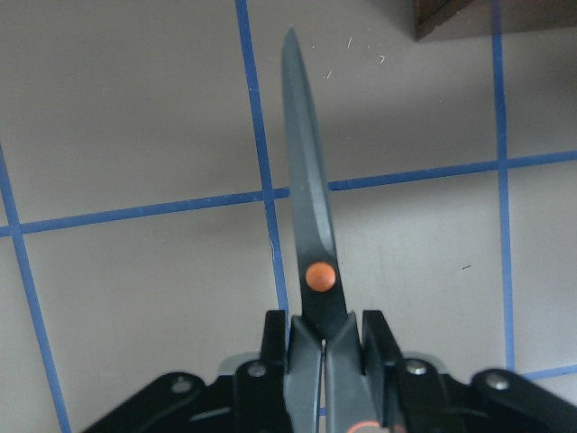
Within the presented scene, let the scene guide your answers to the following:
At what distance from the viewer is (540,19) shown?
0.372 metres

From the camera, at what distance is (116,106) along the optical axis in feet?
1.277

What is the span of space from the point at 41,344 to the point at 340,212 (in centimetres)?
32.4

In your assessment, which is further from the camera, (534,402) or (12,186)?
(12,186)

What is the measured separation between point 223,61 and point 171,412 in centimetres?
35.4

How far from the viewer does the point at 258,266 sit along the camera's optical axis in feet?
1.374

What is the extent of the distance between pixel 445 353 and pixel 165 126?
37.1cm

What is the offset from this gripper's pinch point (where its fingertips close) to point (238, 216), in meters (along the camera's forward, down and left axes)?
(0.251, -0.057, 0.065)

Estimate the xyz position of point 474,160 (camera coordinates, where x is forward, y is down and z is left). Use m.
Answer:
(0.424, -0.056, -0.185)

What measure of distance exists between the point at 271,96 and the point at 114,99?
0.480ft

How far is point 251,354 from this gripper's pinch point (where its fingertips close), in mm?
287

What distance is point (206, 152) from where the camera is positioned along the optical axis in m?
0.401

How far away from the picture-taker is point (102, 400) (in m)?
0.422

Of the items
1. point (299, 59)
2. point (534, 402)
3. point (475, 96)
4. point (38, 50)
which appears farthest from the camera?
point (475, 96)

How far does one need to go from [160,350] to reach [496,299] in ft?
1.162

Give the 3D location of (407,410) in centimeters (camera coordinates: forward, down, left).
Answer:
(9.1, 4.3, -2.5)

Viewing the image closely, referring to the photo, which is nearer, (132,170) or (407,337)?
(132,170)

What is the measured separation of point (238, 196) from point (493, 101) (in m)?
0.273

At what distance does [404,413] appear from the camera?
0.092 m

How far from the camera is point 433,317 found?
441 mm

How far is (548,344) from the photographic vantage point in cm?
45.7

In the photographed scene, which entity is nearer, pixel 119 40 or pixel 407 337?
pixel 119 40

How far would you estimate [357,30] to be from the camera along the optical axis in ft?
1.311

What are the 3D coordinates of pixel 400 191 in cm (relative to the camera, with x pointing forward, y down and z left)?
(42.2, -2.4, -11.0)

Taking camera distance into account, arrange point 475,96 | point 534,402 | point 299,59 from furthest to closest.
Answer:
point 475,96, point 299,59, point 534,402

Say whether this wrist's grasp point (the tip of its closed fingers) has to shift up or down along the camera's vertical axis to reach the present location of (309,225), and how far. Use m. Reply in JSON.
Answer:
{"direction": "up", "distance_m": 0.055}

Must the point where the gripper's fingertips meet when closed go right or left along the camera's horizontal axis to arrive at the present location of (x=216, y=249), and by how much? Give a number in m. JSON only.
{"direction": "left", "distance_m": 0.087}
